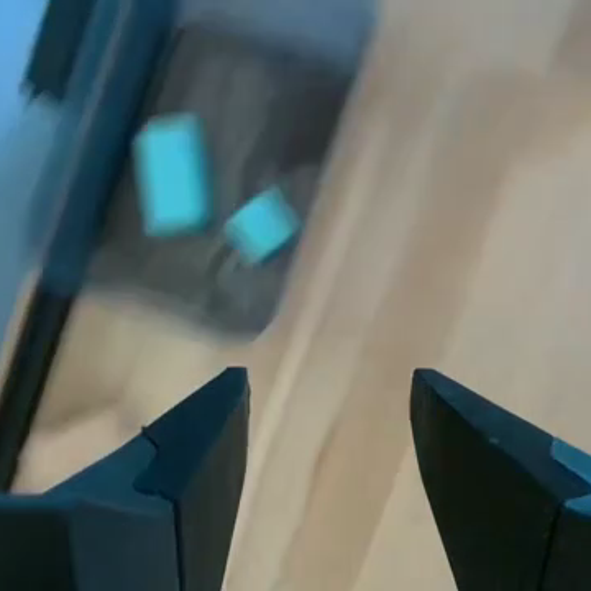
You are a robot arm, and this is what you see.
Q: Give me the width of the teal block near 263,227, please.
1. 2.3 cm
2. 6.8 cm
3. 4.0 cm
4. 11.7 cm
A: 3
